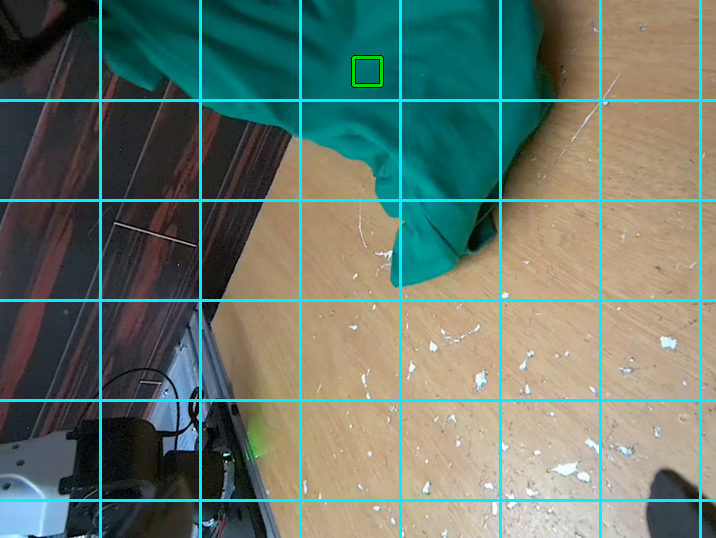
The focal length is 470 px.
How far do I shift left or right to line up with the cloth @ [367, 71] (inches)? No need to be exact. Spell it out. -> Left: one inch.
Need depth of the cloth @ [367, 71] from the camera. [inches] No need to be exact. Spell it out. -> Thirteen inches.
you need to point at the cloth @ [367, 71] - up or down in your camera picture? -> Up.
